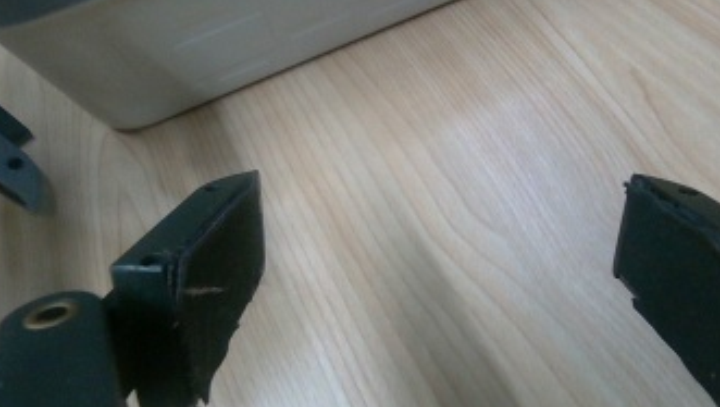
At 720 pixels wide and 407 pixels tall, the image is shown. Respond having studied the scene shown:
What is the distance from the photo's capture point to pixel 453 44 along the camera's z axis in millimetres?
224

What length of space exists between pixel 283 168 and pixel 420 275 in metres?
0.08

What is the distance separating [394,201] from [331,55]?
0.09m

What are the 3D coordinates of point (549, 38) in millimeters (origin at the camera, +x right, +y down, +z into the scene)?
(90, -79, 216)

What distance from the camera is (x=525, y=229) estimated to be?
6.93 inches

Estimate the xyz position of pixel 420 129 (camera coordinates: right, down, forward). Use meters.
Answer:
(0.027, -0.033, 0.205)

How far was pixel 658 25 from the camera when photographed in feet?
0.68

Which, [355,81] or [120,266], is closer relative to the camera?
[120,266]

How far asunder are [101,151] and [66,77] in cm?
4.6

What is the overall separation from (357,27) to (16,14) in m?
0.13

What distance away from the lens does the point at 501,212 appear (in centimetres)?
18.1

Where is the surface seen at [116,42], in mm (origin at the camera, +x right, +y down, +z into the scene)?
(-93, -62, 185)

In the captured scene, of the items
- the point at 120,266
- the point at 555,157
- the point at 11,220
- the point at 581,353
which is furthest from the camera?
the point at 11,220

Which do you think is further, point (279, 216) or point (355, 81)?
point (355, 81)

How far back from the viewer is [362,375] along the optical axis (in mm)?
164

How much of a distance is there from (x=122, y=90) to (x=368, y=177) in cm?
11.1

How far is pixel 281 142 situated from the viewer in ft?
0.71

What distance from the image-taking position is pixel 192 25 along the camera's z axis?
0.19 m

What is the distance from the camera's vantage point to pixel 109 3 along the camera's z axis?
17.1 centimetres

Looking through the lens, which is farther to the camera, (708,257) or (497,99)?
(497,99)

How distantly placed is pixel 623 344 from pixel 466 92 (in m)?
0.12

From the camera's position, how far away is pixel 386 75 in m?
0.22

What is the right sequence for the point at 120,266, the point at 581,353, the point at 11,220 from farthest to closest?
1. the point at 11,220
2. the point at 581,353
3. the point at 120,266
